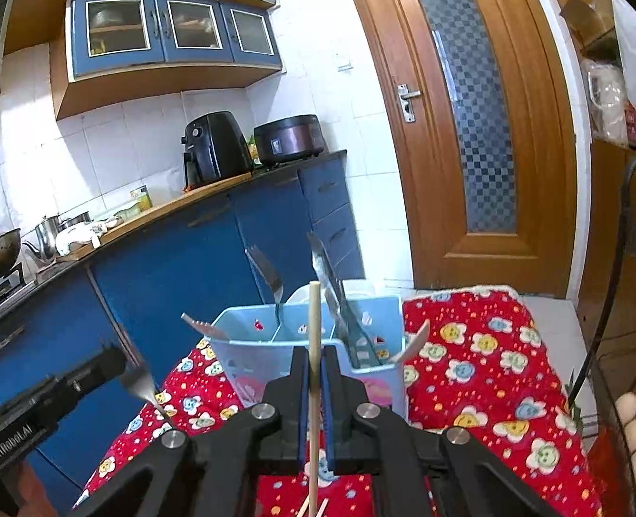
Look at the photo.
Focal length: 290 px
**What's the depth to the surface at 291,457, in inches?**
approx. 2.6in

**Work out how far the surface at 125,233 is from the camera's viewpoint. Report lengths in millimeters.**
approx. 556mm

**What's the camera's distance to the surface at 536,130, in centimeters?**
approx. 89.4cm

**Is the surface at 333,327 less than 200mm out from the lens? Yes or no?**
no

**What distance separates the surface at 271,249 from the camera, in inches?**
approx. 40.1in

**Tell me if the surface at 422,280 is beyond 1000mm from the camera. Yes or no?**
yes

